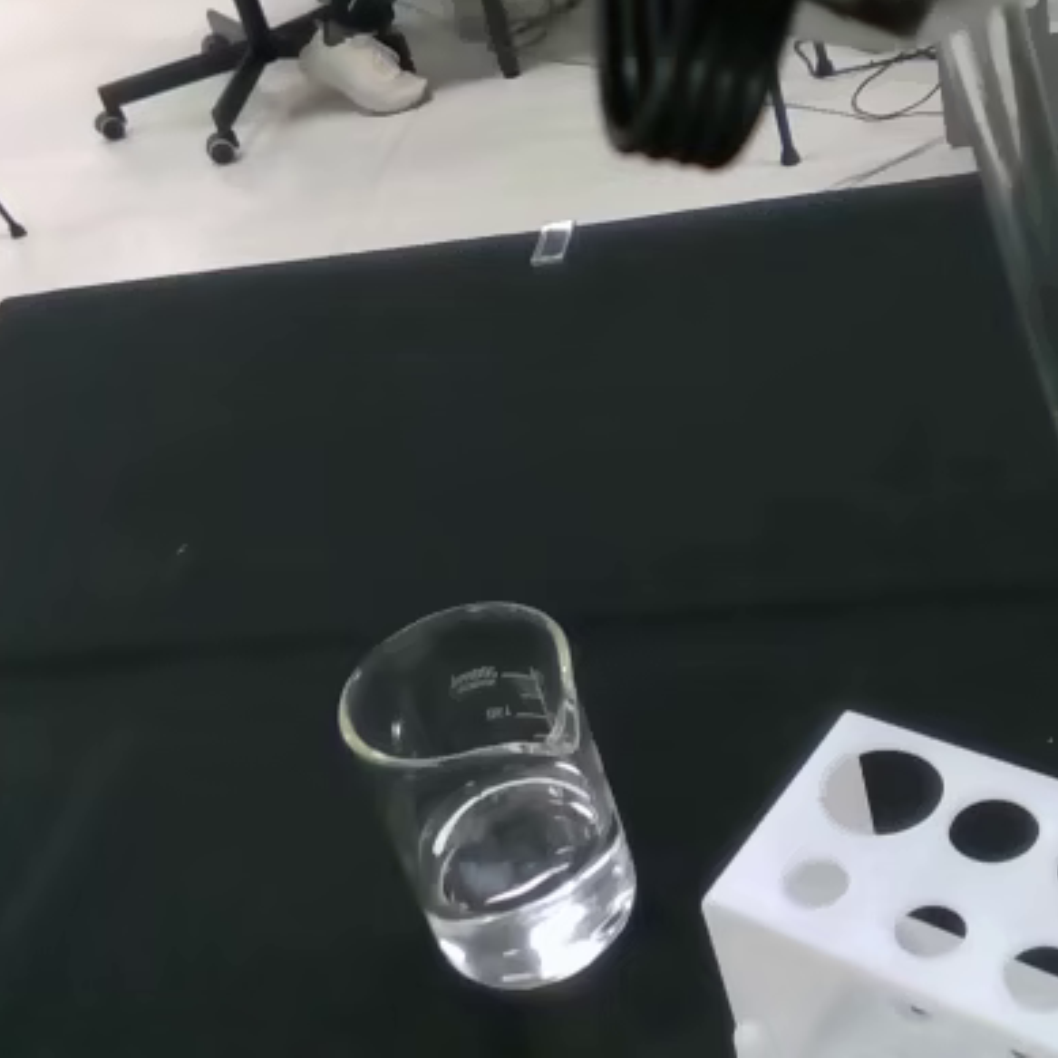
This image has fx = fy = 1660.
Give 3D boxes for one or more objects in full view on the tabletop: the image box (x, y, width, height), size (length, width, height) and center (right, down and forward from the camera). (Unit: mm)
glass beaker: [340, 604, 296, 386], [68, 65, 98], [-9, 81, 510] mm

